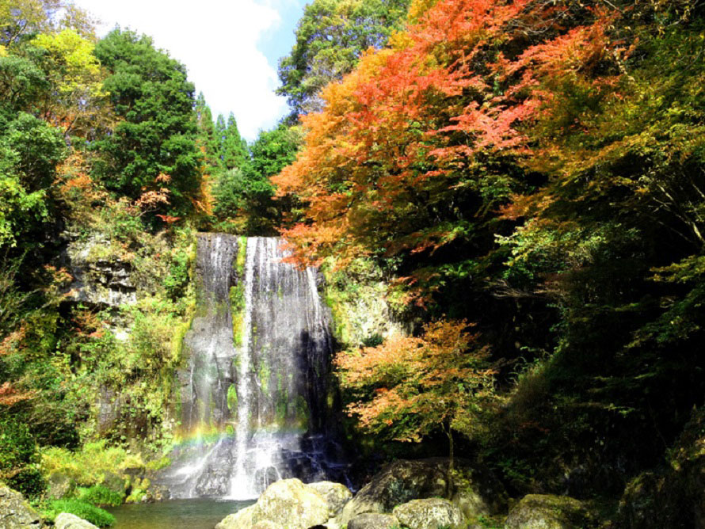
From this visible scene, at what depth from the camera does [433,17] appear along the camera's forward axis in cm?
896

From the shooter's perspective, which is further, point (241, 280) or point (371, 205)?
point (241, 280)

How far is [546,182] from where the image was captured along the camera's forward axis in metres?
8.35

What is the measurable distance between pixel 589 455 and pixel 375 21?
76.5ft

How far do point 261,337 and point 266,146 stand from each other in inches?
473

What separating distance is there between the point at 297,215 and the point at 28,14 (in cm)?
1299

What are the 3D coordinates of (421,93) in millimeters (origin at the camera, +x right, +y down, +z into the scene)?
(1336, -3343, 8266)

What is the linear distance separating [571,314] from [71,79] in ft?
62.0

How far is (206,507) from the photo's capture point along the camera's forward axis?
9070mm

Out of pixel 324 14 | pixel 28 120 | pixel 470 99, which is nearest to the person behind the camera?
pixel 470 99

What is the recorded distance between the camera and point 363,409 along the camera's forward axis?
24.1 ft

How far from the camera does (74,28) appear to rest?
1864cm

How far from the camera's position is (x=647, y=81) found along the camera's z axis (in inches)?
183

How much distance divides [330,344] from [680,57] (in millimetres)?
11658

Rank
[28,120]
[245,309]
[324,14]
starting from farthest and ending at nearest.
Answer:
[324,14] > [245,309] > [28,120]

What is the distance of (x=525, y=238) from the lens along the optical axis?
720 centimetres

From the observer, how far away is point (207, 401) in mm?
12398

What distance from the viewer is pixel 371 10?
22.9 metres

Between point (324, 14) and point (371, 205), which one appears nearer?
point (371, 205)

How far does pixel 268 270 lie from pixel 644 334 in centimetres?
1290

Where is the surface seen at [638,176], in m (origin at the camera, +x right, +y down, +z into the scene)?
(3.43, -1.05, 5.10)

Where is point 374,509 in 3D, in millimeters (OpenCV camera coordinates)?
(343, 3865, 6684)
